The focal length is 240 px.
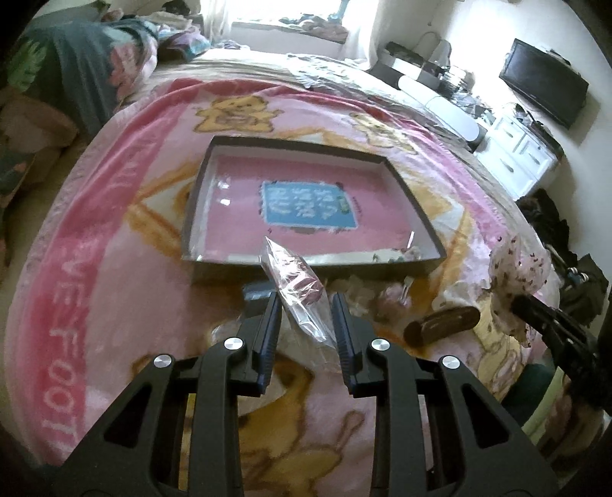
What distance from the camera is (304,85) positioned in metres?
0.720

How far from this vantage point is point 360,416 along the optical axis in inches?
6.27

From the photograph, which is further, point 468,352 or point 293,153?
point 293,153

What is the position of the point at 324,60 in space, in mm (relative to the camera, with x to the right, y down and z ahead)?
(139, -1313, 1306)

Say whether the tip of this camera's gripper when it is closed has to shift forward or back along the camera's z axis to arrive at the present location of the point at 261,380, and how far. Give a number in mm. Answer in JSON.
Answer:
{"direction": "back", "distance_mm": 63}

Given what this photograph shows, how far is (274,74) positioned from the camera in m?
0.775

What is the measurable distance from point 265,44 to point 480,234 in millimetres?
2743

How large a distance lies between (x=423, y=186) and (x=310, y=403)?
450 mm

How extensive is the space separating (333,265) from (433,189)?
0.370 m

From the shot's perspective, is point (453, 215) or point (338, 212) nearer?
point (338, 212)

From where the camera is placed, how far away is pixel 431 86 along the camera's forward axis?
1.691 meters

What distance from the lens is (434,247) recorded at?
285 mm

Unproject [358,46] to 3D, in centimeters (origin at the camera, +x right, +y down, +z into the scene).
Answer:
(61.3, -226.3, 194.9)

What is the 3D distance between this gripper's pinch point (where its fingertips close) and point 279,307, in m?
0.026

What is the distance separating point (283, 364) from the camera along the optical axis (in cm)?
17.9

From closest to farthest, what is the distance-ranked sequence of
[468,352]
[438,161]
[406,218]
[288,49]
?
[468,352], [406,218], [438,161], [288,49]

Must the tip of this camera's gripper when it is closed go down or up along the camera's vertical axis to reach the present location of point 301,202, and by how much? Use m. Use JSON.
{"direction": "up", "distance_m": 0.089}

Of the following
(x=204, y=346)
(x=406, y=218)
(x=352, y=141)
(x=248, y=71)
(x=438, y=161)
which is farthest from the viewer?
(x=248, y=71)

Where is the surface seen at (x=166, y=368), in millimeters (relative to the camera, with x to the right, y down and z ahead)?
(-46, 41, 60)

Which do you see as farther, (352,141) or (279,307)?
(352,141)

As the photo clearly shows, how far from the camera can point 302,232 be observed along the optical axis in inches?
10.92

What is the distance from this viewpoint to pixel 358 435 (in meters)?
0.148

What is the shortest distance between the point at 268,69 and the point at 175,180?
84.8 centimetres

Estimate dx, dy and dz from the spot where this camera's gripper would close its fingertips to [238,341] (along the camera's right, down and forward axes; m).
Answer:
(-0.024, 0.001, -0.052)

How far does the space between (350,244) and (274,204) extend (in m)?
0.107

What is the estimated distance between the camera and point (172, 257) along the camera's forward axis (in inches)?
8.59

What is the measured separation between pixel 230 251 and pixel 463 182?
0.621m
